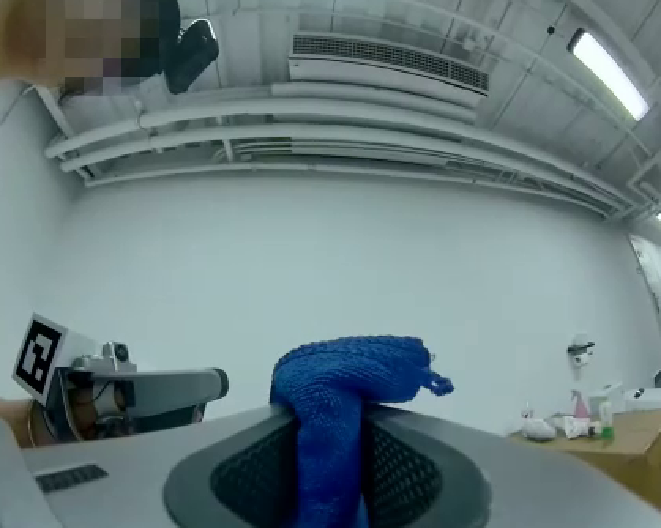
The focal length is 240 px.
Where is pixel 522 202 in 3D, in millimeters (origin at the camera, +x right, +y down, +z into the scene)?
(1883, -650, 1953)

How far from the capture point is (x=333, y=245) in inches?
58.04

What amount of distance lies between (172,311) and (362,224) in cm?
127.3

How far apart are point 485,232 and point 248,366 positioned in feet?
6.232

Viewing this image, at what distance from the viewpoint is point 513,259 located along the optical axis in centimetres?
159.1

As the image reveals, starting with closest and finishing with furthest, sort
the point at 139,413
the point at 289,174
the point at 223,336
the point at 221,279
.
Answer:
1. the point at 139,413
2. the point at 223,336
3. the point at 221,279
4. the point at 289,174

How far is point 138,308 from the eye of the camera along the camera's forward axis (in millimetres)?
1169

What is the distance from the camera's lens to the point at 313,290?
4.316 feet

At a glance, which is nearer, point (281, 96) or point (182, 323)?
point (182, 323)

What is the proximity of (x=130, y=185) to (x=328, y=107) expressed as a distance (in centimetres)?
167.5

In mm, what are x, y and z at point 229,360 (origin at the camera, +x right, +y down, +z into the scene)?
(-516, 480, 1095)

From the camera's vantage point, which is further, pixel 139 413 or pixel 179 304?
pixel 179 304

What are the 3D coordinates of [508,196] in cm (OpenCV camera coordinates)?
(170.3, -69.1, 195.5)

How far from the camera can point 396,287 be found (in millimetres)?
1370

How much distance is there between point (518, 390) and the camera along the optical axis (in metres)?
1.108

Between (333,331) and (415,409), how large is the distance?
1.952 ft

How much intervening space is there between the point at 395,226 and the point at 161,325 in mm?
1570

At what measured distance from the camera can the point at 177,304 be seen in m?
1.204

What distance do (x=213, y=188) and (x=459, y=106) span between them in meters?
1.827

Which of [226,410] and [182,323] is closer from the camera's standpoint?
[226,410]

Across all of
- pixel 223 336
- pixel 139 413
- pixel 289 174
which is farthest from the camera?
pixel 289 174

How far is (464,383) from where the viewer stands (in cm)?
112.0

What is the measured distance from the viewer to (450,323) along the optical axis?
1.288m
